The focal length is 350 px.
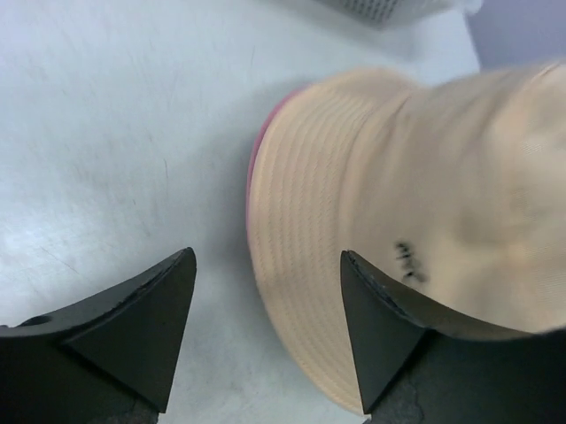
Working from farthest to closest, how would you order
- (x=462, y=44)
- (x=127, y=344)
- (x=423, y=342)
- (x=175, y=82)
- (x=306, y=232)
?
1. (x=462, y=44)
2. (x=175, y=82)
3. (x=306, y=232)
4. (x=127, y=344)
5. (x=423, y=342)

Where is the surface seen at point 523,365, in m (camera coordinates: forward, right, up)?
(0.042, 0.029, -0.019)

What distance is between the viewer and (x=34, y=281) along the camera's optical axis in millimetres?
234

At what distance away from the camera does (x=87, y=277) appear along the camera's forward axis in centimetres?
25.1

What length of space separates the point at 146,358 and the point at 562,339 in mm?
93

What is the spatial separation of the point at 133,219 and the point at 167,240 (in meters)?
0.03

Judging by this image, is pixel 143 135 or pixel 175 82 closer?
pixel 143 135

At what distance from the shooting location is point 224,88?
1.120ft

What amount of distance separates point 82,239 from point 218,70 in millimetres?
200

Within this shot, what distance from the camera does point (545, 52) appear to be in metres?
0.57

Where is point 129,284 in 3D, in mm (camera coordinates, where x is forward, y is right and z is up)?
(100, -45, -21)

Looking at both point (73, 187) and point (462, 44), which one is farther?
point (462, 44)

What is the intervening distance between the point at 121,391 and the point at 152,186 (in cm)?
22.7

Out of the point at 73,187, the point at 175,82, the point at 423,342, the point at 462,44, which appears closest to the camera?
the point at 423,342

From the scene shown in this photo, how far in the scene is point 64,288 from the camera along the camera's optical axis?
0.24 metres

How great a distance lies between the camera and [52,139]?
0.26 m

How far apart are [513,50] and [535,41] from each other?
1.28 inches

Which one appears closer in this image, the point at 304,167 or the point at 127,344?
the point at 127,344

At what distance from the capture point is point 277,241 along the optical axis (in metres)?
0.23

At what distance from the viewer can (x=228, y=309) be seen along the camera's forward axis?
0.991 feet

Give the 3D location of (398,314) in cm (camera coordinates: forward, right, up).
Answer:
(7.9, 2.6, -2.3)

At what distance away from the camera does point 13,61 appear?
9.90 inches

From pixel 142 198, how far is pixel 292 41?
25.3 cm
